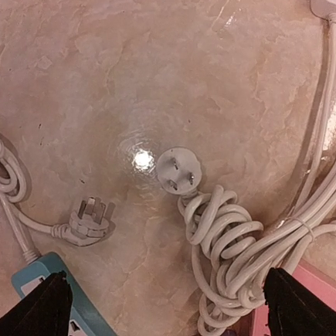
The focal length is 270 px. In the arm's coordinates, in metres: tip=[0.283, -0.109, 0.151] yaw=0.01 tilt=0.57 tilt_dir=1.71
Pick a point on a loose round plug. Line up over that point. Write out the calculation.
Loose round plug: at (178, 173)
Spot straight below the gripper: (178, 226)
Offset right in the image ≈ 0.001 m
Offset up in the image ≈ 0.047 m
Image right, in the arm's axes = (cos(yaw), sin(yaw)) = (cos(0.01), sin(0.01)) = (1.000, 0.010)
Image up, in the arm's axes = (-sin(yaw), cos(yaw)) = (-0.010, 1.000)
Move = offset right * image right + offset up * image up = 0.001 * (1.000, 0.010) + 0.047 * (-0.010, 1.000) = (0.001, 0.047) m
New position = tip + move = (0.283, -0.109) + (0.001, 0.047) = (0.284, -0.062) m
Distance to move = sqrt(0.001^2 + 0.047^2) = 0.047 m
Lined up to begin with (within 0.02 m)? 0.047 >= 0.02, so no
